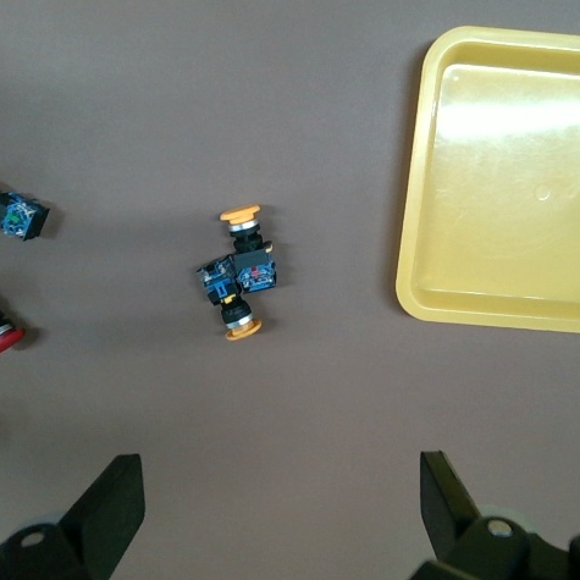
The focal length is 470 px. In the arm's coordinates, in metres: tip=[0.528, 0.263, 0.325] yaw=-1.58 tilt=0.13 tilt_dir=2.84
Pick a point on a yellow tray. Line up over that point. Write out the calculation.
Yellow tray: at (552, 208)
Spot straight below the gripper: (310, 271)
Offset right in the picture: about 0.237 m
Offset up in the picture: about 0.062 m
Picture right, in the arm's axes = (cos(yaw), sin(yaw)) = (cos(-1.58), sin(-1.58)) = (-0.009, -1.000)
Picture up, in the arm's axes = (-sin(yaw), cos(yaw)) = (1.000, -0.009)
Move = offset right * picture right + offset up * picture up = 0.237 * (-0.009, -1.000) + 0.062 * (1.000, -0.009) = (0.060, -0.238) m
Target = tip + move = (0.528, 0.263) + (0.060, -0.238) = (0.588, 0.025) m
Length of the move = sqrt(0.060^2 + (-0.238)^2) = 0.245 m
Lined up before moving (within 0.02 m)? 0.245 >= 0.02, so no
